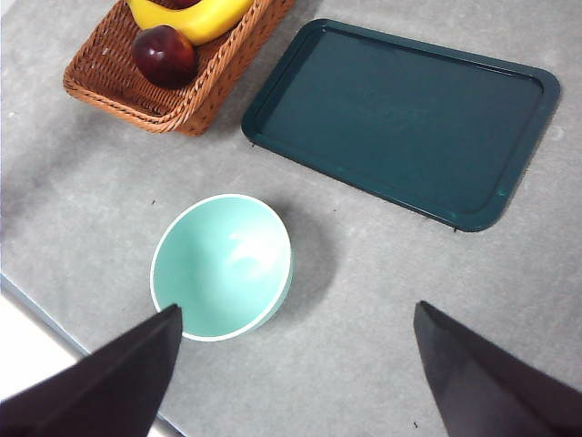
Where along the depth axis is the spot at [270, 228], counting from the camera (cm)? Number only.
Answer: 36.9
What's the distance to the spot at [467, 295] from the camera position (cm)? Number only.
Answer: 31.5
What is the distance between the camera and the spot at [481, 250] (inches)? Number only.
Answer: 12.8
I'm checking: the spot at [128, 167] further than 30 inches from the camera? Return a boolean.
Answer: false
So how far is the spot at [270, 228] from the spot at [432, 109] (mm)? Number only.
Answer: 185
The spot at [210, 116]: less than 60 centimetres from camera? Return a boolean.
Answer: true
